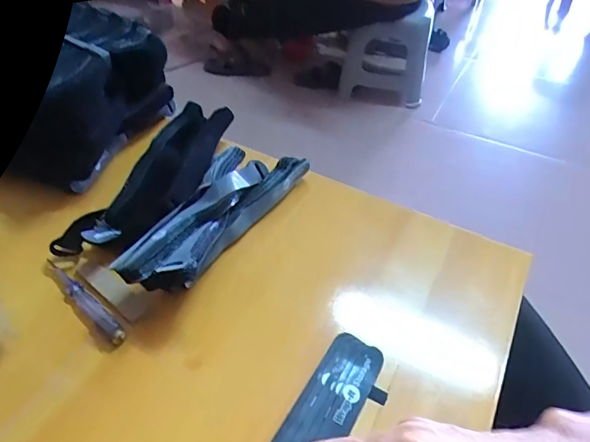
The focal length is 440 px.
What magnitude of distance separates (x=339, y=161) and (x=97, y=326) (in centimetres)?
143.7

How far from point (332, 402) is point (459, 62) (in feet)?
6.586

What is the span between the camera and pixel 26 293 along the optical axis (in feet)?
1.276

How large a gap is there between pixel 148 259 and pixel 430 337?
30.3cm

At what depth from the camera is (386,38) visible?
53.34 inches

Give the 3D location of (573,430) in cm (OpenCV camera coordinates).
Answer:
(11.9, 9.0, 18.9)

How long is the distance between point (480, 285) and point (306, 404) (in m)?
0.232

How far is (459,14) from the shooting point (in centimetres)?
152.2

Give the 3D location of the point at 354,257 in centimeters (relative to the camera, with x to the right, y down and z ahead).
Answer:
(6.4, 3.9, 47.9)

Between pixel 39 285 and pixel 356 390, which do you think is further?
pixel 39 285

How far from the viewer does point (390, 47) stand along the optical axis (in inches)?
56.29

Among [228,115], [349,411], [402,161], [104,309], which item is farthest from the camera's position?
[402,161]

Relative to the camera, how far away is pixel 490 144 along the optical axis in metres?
1.520

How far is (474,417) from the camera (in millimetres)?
444

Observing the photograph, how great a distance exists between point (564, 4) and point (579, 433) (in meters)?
2.513

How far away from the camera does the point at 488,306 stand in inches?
17.81

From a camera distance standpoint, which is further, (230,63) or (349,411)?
(230,63)

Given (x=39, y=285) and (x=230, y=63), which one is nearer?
(x=39, y=285)

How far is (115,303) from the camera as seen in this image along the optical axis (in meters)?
0.379

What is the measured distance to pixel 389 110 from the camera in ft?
4.945

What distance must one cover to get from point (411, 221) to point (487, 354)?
0.156 metres

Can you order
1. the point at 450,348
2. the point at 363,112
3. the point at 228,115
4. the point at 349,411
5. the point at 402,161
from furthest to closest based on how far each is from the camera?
1. the point at 402,161
2. the point at 363,112
3. the point at 228,115
4. the point at 450,348
5. the point at 349,411

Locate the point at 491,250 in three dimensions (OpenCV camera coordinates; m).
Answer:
(0.198, 0.029, 0.445)
